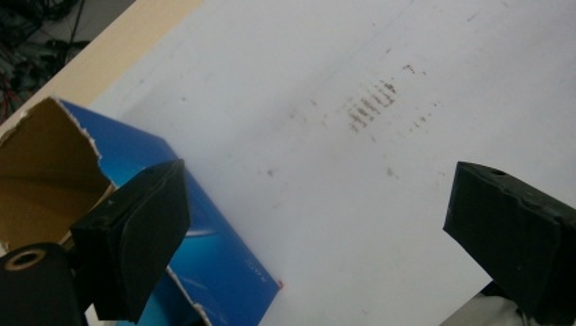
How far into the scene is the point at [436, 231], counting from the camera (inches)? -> ~13.1 inches
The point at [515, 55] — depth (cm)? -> ~34.2 centimeters
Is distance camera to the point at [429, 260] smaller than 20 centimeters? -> No
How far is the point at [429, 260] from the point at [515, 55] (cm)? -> ~26.0 centimeters
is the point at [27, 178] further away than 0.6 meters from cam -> No
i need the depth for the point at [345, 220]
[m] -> ~0.347 meters
